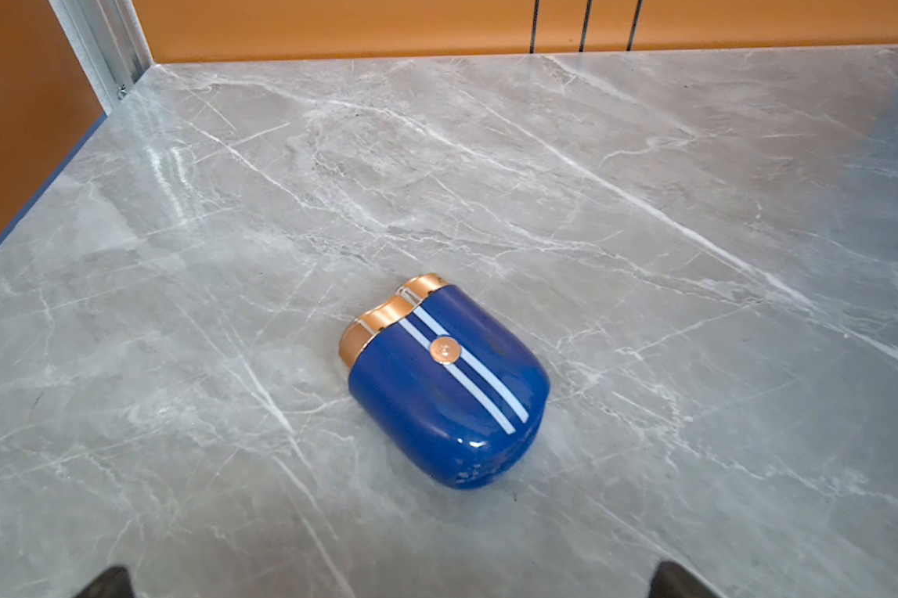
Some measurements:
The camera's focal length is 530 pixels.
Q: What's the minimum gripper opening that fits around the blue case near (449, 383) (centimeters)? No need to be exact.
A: 7 cm
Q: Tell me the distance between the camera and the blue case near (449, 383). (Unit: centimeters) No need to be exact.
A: 17 cm
